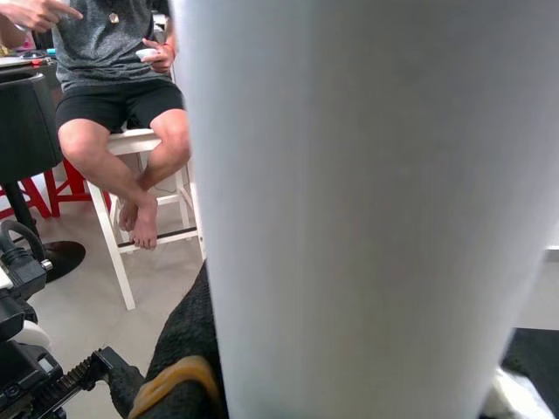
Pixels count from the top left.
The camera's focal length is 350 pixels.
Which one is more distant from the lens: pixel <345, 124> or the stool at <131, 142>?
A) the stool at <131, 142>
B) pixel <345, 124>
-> A)
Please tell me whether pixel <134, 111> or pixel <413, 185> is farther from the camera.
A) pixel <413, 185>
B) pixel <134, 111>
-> B)
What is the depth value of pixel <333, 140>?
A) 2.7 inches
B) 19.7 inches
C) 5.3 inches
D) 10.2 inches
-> A)
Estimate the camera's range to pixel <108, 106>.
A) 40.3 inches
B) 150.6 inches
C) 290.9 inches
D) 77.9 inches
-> A)
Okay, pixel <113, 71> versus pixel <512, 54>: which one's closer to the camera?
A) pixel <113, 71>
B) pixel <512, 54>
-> B)
